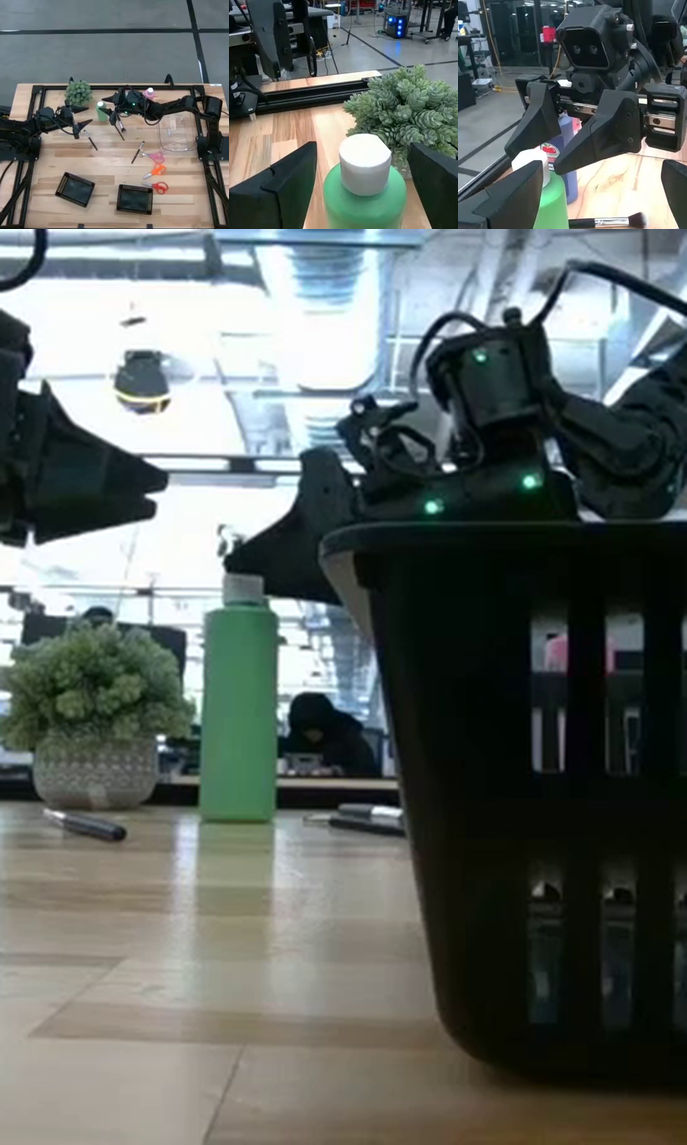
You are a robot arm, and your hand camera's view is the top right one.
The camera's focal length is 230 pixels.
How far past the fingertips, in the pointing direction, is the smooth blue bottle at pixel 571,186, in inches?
7.9 in
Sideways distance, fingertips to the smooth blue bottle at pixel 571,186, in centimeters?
3.2 cm to the left
